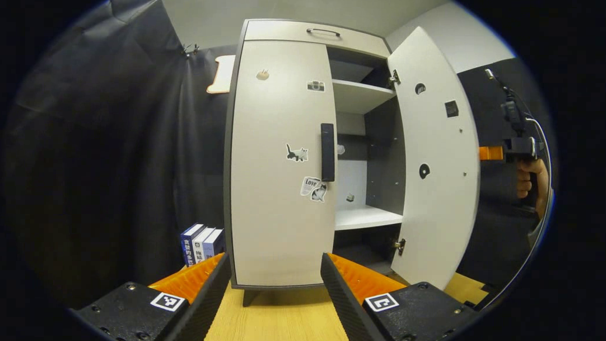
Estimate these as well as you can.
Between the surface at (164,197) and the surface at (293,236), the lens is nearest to the surface at (293,236).
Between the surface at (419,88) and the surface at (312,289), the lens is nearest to the surface at (419,88).
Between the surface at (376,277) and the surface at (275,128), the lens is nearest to the surface at (376,277).
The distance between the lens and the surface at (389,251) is 533 millimeters.
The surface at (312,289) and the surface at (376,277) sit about 591 millimeters from each other.
